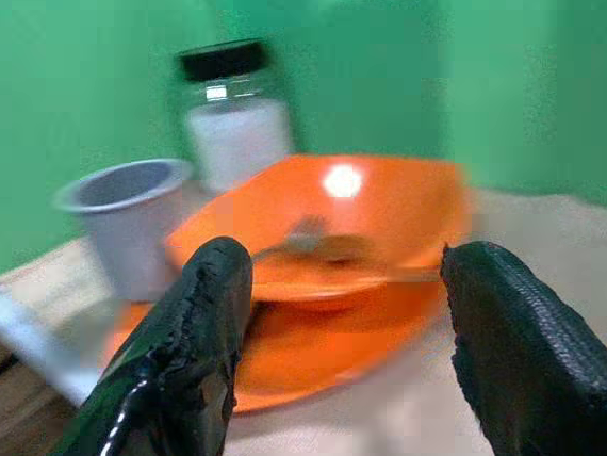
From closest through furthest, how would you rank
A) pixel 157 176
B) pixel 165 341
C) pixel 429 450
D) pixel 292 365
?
pixel 165 341 < pixel 429 450 < pixel 292 365 < pixel 157 176

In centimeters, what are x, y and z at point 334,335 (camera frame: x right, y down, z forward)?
(1.9, 6.6, 26.4)

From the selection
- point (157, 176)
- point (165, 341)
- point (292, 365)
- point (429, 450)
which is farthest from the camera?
point (157, 176)

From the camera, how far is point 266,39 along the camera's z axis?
1.651 ft

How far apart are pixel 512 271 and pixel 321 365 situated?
0.599ft

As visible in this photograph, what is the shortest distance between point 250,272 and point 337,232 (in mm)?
254

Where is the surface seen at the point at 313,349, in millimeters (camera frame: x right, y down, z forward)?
(6, 73, 258)

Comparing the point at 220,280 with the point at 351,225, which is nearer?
the point at 220,280

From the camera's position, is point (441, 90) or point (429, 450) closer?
point (429, 450)

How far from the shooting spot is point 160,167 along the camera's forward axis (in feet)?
1.09

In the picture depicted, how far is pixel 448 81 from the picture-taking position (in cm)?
38.5

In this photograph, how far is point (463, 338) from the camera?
0.293 feet

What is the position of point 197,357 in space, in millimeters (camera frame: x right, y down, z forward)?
(-16, 19, 65)

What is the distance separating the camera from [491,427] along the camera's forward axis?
0.08 m

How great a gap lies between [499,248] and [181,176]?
0.839 feet

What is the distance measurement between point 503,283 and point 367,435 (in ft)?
0.54

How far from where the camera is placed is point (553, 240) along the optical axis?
0.33 m

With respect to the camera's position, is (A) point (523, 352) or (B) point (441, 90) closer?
(A) point (523, 352)

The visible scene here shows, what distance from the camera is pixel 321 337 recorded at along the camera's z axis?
26.6 cm

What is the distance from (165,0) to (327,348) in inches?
17.16

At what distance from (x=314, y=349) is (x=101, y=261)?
16.3 cm

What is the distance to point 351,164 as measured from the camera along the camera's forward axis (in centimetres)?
35.9

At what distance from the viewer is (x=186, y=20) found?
0.51 metres
